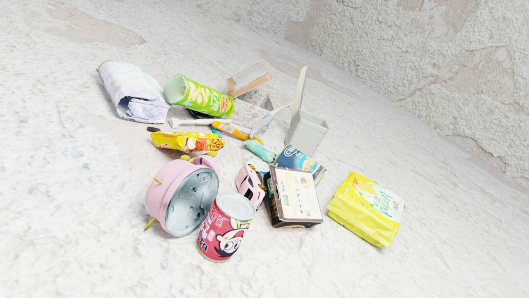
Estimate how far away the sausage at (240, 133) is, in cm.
100.7
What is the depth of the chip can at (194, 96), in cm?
95.2
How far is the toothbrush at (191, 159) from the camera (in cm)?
78.9
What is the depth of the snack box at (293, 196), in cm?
75.6
